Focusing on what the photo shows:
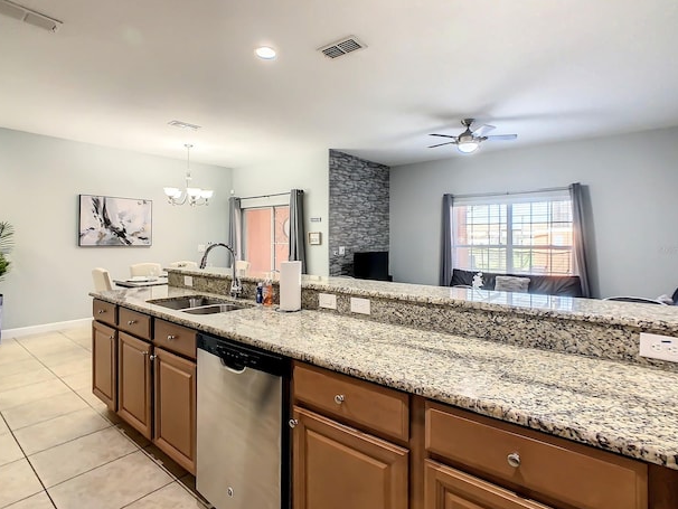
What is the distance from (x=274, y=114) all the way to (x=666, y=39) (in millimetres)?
3364

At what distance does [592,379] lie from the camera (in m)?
1.12

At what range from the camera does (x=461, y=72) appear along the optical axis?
3.00 m

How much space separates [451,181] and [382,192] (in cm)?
127

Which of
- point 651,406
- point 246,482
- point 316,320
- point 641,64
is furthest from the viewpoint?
point 641,64

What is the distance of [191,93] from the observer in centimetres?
347

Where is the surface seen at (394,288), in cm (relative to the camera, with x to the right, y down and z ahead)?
(31, 18, 201)

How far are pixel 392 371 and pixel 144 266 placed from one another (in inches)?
197

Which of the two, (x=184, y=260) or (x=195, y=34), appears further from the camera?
(x=184, y=260)

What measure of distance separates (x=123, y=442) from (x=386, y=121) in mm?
3892

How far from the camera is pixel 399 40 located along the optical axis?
2.53m

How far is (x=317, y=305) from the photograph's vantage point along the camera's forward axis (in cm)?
218

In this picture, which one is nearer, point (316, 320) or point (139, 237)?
point (316, 320)

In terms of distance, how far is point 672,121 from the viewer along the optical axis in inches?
167

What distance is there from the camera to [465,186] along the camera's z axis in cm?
610

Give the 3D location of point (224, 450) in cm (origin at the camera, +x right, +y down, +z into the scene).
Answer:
(-52, 89, 169)

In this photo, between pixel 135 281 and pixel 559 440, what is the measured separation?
4.63 meters

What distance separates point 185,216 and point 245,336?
5637 mm

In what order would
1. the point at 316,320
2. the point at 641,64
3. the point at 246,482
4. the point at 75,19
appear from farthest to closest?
1. the point at 641,64
2. the point at 75,19
3. the point at 316,320
4. the point at 246,482

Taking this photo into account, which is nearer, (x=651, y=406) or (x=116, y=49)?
(x=651, y=406)

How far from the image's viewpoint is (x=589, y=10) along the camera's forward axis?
218cm

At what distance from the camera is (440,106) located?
3.79 meters

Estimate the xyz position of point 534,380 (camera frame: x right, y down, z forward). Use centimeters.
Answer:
(60, 38, 111)
